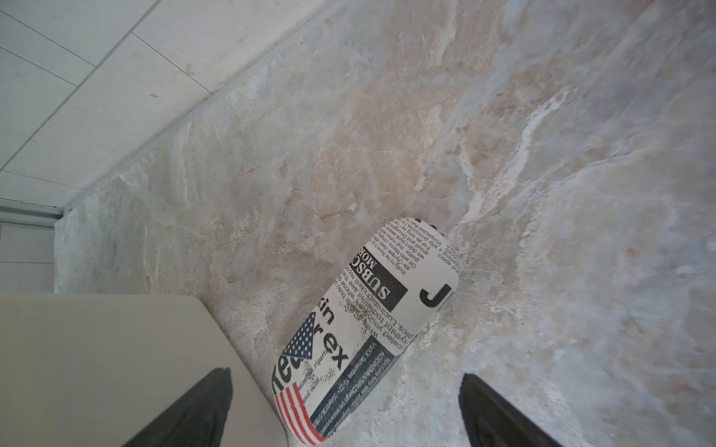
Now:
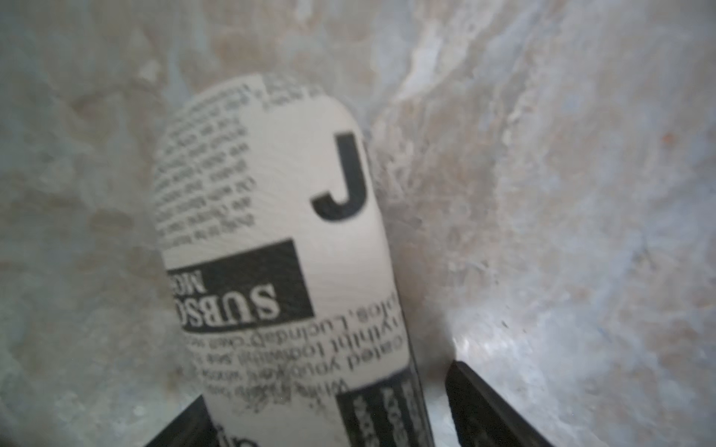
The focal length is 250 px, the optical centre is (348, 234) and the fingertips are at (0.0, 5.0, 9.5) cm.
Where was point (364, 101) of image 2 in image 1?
[444, 222]
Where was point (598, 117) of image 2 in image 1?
[579, 237]
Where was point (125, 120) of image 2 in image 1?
[339, 224]
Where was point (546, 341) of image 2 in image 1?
[563, 371]
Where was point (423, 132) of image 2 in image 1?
[474, 237]
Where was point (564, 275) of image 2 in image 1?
[570, 326]
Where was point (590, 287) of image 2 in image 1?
[591, 337]
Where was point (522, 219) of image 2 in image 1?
[536, 288]
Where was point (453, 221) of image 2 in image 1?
[492, 284]
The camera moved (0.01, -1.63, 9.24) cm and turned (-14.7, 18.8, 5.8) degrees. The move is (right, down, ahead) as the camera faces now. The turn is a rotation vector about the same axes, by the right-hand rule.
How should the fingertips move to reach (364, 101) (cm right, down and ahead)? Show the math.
Match in image 1: (444, 222)
Lens distortion: small, but non-square pixels can throw off triangulation
Depth by eye ~ 7.7 cm
Right of the camera ~ 0.5 cm
Down from the camera ~ -3.8 cm
Offset = (right, down, depth) - fingertips = (0.5, -3.8, 7.7) - (0.0, 5.0, 9.5) = (0.5, -8.8, -1.8) cm
Between the fingers? no
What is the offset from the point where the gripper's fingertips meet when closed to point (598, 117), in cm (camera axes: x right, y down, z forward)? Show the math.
Match in image 1: (579, 237)
Lens distortion: small
Without the rotation = (579, 237) rotated by (14.7, -18.8, -5.8) degrees = (461, 161)
Disparity in x = 461 - 598 = -137 px
Pixels from centre = 461 - 348 = 113 px
Depth = (focal length * move right - pixels from centre * move ahead) / disparity = (250 * 0.01 - 113 * 9.24) / (-137) = (2.5 - 1044.12) / (-137) = -1041.62 / (-137) = 7.6 cm
Right of the camera ~ 7.6 cm
Down from the camera ~ -3.3 cm
Offset = (right, down, depth) - fingertips = (7.6, -3.3, 7.6) - (0.0, 5.0, 9.5) = (7.6, -8.3, -1.9) cm
Between the fingers? no
